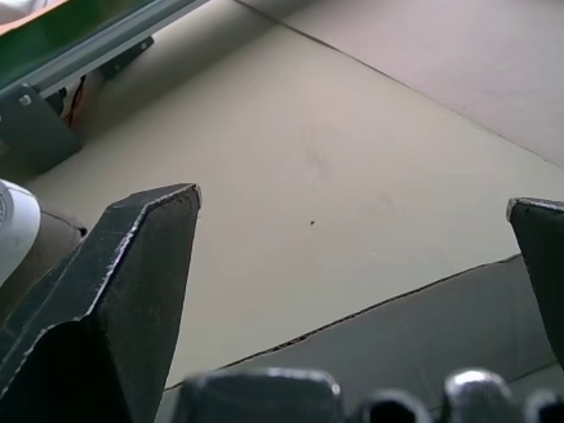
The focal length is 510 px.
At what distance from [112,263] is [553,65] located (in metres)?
0.321

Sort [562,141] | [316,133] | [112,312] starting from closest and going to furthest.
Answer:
[112,312], [562,141], [316,133]

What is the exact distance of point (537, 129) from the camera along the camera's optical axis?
0.278m

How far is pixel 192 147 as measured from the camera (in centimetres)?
37.2

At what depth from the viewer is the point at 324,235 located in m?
0.285

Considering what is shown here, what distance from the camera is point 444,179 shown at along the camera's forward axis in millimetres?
281

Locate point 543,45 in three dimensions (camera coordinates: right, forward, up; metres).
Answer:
(0.174, 0.316, 0.110)

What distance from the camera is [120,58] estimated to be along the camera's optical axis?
0.468 meters

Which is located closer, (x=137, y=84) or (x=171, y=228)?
(x=171, y=228)

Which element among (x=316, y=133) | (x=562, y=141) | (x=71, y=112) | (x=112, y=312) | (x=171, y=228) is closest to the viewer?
(x=112, y=312)

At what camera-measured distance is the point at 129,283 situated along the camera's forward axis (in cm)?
6.9

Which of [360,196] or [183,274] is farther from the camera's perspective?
[360,196]

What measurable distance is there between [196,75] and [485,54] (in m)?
0.233

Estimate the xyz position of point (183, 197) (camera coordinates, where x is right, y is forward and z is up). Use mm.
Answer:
(-18, 96, 3)

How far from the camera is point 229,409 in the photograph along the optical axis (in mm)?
49

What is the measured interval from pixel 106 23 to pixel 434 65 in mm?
241

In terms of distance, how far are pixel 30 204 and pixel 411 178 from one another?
0.219m

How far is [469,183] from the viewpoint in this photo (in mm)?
273

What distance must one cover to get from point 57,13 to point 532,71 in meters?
0.342

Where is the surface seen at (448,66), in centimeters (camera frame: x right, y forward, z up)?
(11.5, 33.6, 10.0)

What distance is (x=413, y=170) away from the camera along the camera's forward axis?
11.50 inches

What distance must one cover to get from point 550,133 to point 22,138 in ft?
1.192
